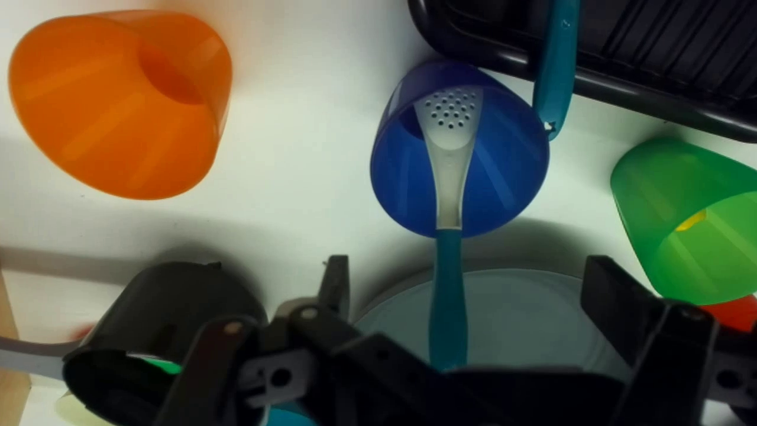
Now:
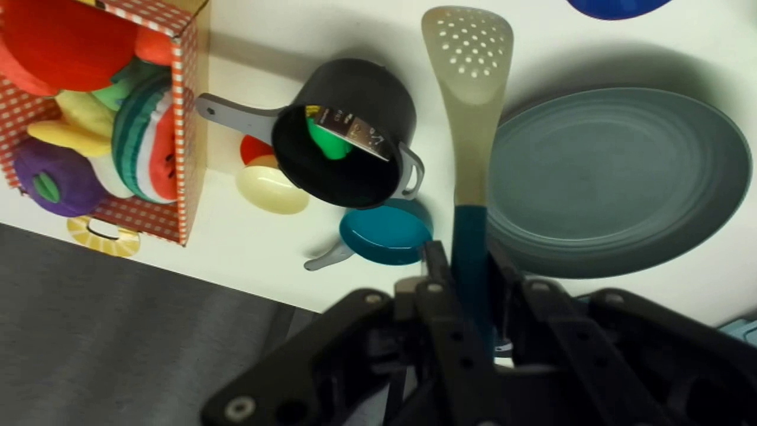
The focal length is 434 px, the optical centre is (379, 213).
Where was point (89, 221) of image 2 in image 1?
out of view
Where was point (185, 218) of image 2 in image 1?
out of view
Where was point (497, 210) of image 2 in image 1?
hidden
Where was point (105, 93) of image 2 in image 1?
out of view
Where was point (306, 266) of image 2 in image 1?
out of view
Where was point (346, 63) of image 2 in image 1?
[164, 270]
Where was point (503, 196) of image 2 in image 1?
hidden
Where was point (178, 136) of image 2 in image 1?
out of view
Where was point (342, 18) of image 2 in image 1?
[155, 220]
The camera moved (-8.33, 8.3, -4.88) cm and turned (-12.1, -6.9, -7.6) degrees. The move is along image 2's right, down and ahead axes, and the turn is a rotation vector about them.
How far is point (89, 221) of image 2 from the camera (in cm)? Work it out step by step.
Same point in image 1: out of view, so can't triangulate
Depth ≈ 46.9 cm
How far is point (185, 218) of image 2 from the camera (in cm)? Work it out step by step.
Same point in image 1: out of view, so can't triangulate
Depth ≈ 44.2 cm
